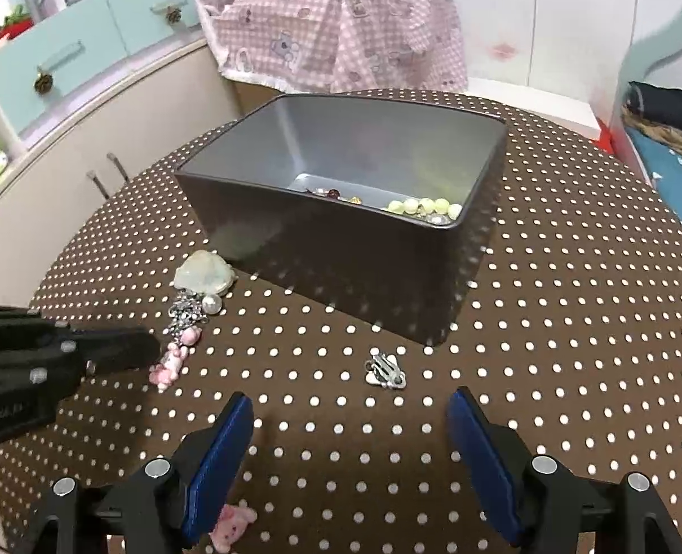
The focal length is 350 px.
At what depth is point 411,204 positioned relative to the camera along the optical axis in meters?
0.20

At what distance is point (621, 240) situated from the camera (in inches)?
6.72

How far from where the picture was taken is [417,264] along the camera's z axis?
0.11 m

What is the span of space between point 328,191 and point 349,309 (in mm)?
103

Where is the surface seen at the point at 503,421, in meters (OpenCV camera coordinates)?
(0.066, 0.057, 0.121)

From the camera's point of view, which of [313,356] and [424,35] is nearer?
[313,356]

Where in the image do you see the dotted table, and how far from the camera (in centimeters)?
(550,388), 12.5 centimeters

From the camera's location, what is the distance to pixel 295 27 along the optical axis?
0.69 metres

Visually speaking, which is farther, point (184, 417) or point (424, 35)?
point (424, 35)

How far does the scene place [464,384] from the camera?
13.5 cm

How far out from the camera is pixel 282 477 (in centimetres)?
12.1

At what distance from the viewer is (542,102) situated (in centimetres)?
101.7

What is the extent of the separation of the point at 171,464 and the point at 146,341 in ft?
0.30

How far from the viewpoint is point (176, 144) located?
84.9 cm

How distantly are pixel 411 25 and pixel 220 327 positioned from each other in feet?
3.44

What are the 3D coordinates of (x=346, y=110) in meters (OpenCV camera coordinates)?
(0.003, -0.099, 0.191)

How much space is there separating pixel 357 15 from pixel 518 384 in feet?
2.74

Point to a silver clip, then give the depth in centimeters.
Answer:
(385,369), 14.3 centimeters

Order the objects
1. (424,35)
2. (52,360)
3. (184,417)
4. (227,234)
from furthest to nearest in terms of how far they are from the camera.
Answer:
(424,35) > (227,234) > (184,417) > (52,360)
